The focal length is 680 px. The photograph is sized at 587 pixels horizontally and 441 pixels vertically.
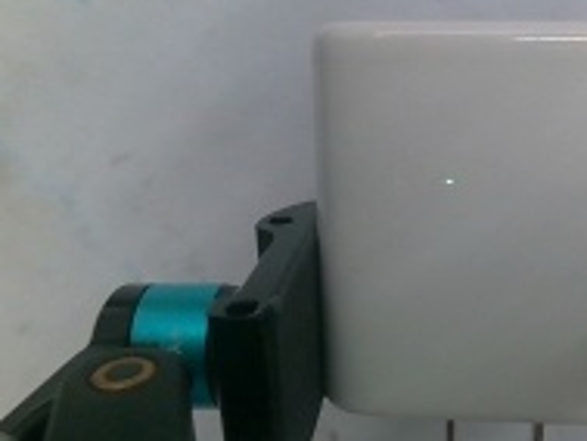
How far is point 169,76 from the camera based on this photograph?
0.148 metres

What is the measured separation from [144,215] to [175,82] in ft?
0.096

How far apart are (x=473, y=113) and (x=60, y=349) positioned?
120mm

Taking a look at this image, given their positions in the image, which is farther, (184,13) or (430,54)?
(184,13)

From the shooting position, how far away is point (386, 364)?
0.089 m

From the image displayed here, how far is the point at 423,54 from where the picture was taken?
8.0cm

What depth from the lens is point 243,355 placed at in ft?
0.246

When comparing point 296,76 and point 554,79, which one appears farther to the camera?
point 296,76

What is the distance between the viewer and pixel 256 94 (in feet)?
0.471

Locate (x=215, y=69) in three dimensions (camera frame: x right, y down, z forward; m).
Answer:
(-0.015, -0.031, 0.145)

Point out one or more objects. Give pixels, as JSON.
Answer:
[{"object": "white square plug adapter", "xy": [507, 206]}]

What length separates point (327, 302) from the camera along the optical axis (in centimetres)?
9.2

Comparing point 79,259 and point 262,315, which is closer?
point 262,315

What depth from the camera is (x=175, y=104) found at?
0.488ft

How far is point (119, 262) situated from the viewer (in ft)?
0.517

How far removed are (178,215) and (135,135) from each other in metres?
0.019

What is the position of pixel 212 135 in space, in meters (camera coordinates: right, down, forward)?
(-0.016, -0.018, 0.148)
